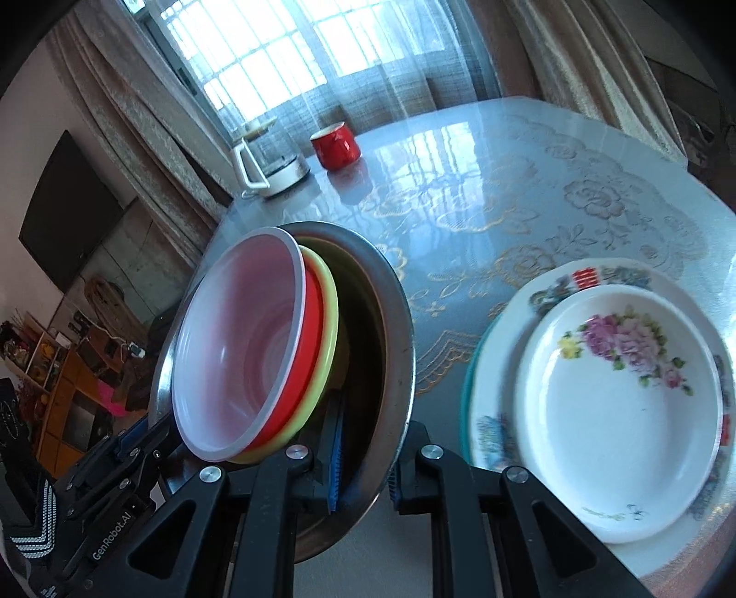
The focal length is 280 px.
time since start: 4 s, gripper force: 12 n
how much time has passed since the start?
4 seconds
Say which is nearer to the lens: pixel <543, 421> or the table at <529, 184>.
pixel <543, 421>
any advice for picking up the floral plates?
grip the stack firmly by the rim and keep it level so the top plate doesn't slide off.
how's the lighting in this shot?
daylight comes in through the window and reflects off the shiny tabletop, while the room on the left is dimmer.
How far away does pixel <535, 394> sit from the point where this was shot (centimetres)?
about 12.8 cm
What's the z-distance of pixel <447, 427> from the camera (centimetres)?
about 16.9 cm
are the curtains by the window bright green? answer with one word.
no
